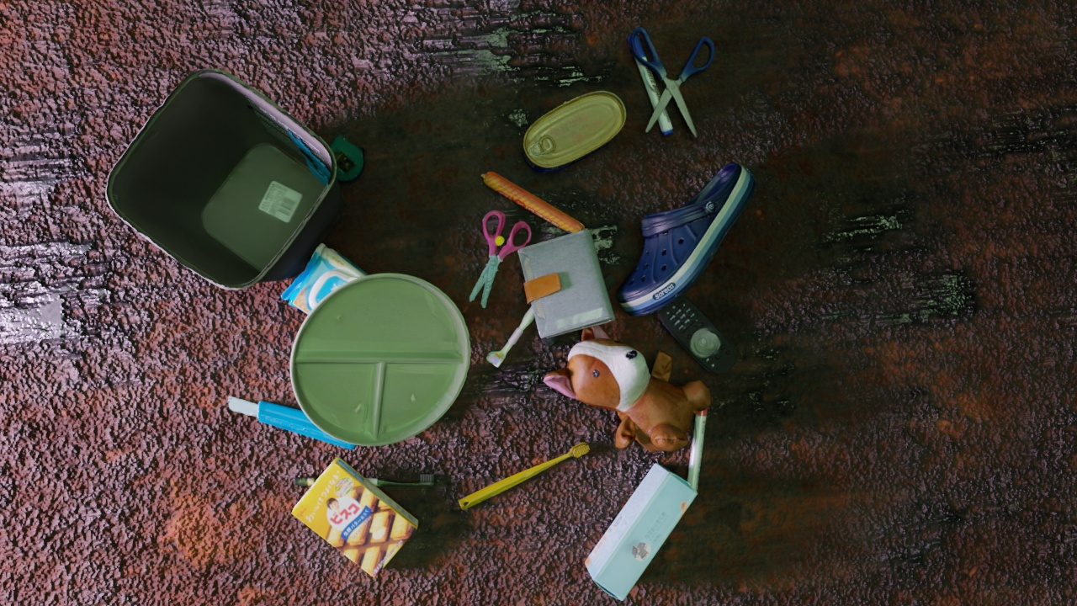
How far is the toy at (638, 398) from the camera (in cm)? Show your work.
Edges: (569, 352), (688, 443)
Real size across the line of sight ≈ 19.6 cm
Size in pixels = √((688 - 569)² + (443 - 352)²) = 150 px
Focal length ≈ 770 px
Distance from the camera = focal length × real size / size in pixels = 770 × 19.6 / 150 = 100.6 cm
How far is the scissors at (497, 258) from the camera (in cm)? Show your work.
Edges: (519, 221), (481, 307)
Real size across the line of sight ≈ 12.9 cm
Size in pixels = √((519 - 481)² + (307 - 221)²) = 94 px
Distance from the camera = focal length × real size / size in pixels = 770 × 12.9 / 94 = 105.7 cm
